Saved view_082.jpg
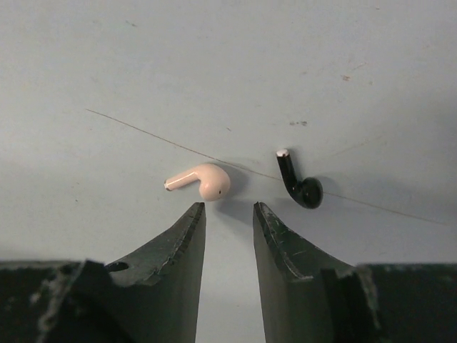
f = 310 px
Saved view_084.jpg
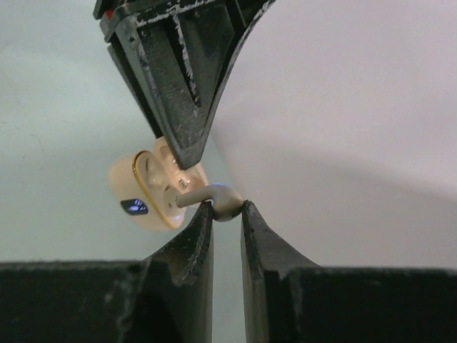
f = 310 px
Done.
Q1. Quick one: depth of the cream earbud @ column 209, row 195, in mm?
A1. 138 mm

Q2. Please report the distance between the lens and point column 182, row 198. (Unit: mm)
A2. 146 mm

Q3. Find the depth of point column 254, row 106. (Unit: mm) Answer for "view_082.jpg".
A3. 134 mm

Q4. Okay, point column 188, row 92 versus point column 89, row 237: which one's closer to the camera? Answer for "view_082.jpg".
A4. point column 188, row 92

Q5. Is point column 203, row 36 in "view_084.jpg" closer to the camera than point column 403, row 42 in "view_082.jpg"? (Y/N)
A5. N

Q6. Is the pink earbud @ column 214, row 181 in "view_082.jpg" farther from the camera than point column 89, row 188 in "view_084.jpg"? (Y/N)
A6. N

